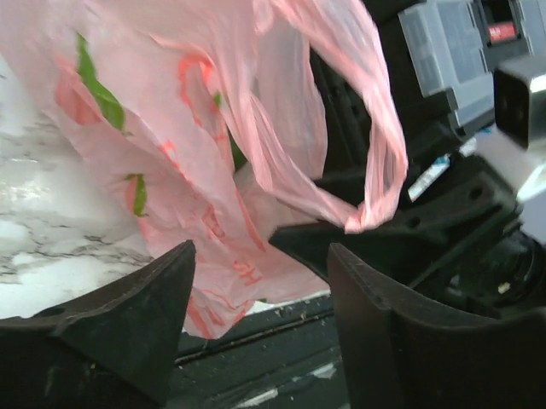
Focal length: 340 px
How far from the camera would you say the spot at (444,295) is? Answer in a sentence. The z-distance from the camera to the spot at (444,295) is 0.199 m.
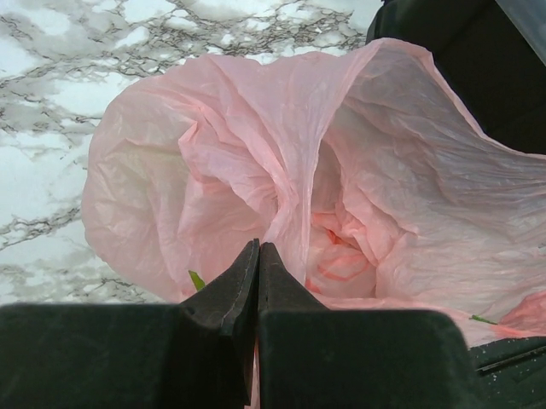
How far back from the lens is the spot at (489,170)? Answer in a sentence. The spot at (489,170) has a depth from the camera of 0.243 m.
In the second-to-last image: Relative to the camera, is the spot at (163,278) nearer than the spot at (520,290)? yes
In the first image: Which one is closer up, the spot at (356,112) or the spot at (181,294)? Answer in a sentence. Of the spot at (356,112) and the spot at (181,294), the lower depth value goes to the spot at (181,294).
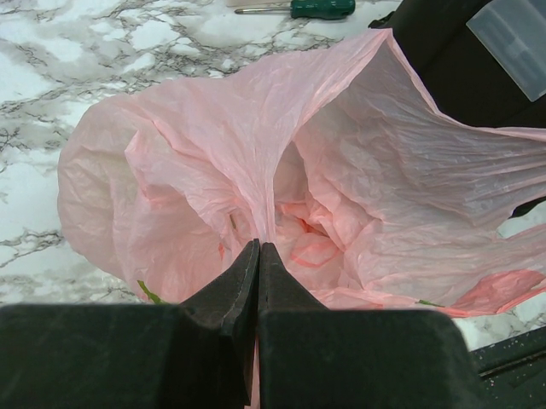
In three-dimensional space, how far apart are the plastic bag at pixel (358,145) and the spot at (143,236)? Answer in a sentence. From the plastic bag at pixel (358,145) to the spot at (143,236) it is 0.201 m.
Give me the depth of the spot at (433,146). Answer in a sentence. In this image, the depth of the spot at (433,146) is roughly 0.263 m.
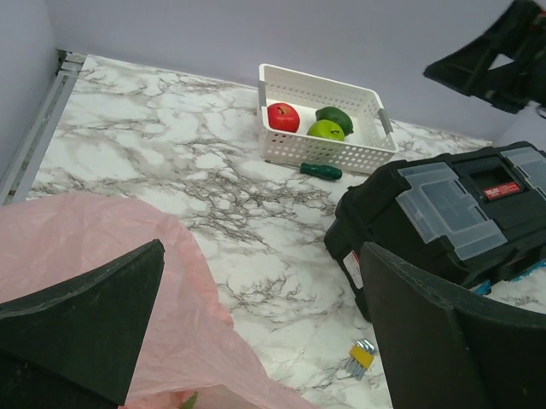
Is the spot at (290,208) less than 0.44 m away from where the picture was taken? no
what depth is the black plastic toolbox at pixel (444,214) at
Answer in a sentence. From where the picture was taken, the black plastic toolbox at pixel (444,214) is about 0.424 m away.
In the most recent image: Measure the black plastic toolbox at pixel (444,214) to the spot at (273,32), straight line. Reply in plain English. Straight-line distance, the black plastic toolbox at pixel (444,214) to the spot at (273,32): 0.524 m.
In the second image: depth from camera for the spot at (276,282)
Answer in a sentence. The distance between the lens and the spot at (276,282) is 0.096 m.
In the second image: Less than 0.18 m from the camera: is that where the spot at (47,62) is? no
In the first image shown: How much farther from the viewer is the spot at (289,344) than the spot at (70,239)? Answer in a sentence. Taking the spot at (70,239) as the reference, the spot at (289,344) is farther away by 0.127 m.
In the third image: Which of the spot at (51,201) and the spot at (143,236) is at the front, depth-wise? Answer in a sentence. Of the spot at (51,201) and the spot at (143,236), the lower depth value goes to the spot at (143,236).
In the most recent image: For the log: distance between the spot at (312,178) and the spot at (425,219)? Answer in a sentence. The distance separating the spot at (312,178) and the spot at (425,219) is roughly 0.307 m.
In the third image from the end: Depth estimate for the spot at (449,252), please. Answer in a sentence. In camera coordinates, the spot at (449,252) has a depth of 0.279 m.
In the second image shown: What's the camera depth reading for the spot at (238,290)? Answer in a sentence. The scene depth at the spot at (238,290) is 0.090 m.
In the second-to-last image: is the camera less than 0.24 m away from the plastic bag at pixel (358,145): no
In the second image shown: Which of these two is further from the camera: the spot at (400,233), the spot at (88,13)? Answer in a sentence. Of the spot at (400,233) and the spot at (88,13), the one with the larger depth is the spot at (88,13).
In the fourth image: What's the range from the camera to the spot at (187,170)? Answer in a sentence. The spot at (187,170) is at a depth of 0.602 m.
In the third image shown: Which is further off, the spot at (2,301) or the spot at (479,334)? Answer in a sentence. Between the spot at (2,301) and the spot at (479,334), the greater distance from the camera belongs to the spot at (479,334).
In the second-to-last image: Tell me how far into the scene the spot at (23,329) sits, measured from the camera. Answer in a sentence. Looking through the camera, the spot at (23,329) is about 0.032 m away.
